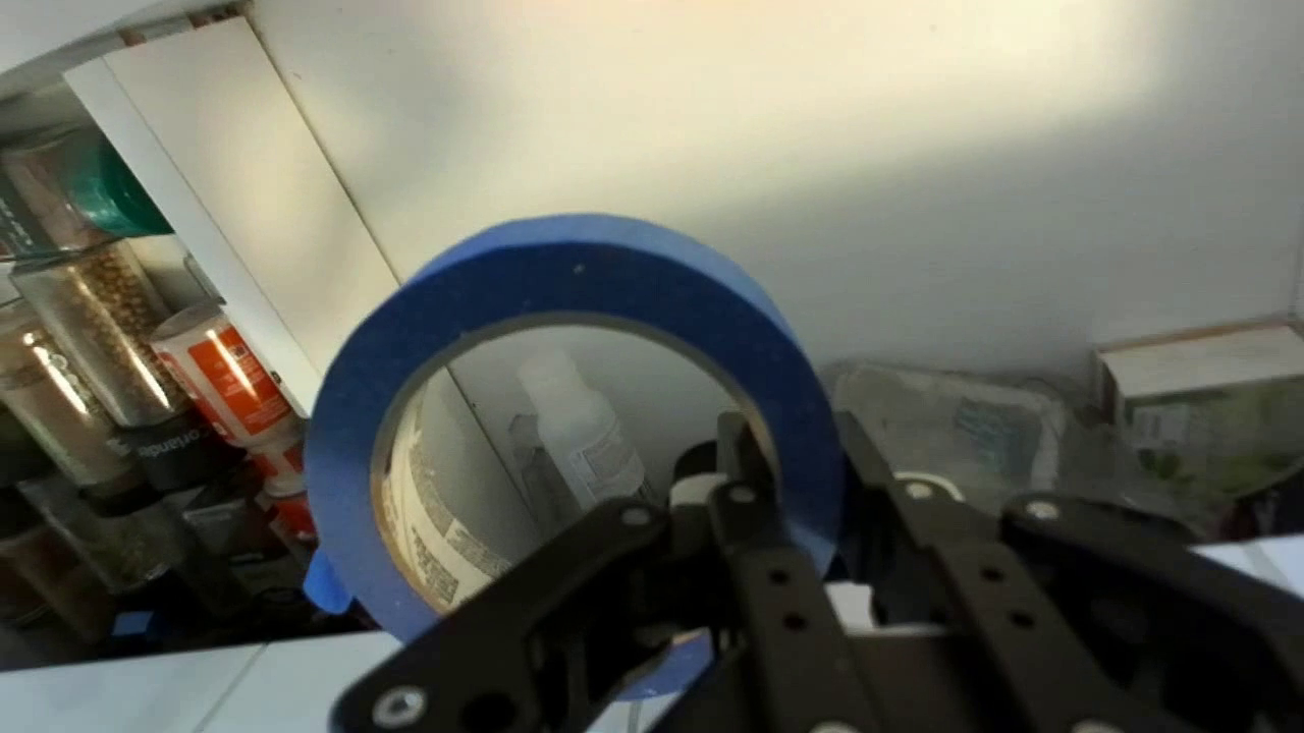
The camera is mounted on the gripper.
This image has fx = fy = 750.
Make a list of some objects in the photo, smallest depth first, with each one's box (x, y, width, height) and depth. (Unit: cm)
green and white box: [1095, 322, 209, 190]; 26.4 cm
clear plastic container: [831, 361, 351, 157]; 29.3 cm
red and white container: [149, 300, 151, 148]; 31.1 cm
clear plastic container: [11, 240, 180, 188]; 31.9 cm
white plastic bottle: [518, 348, 129, 161]; 32.4 cm
clear plastic container: [0, 299, 134, 187]; 34.4 cm
clear plastic container: [17, 473, 150, 122]; 41.4 cm

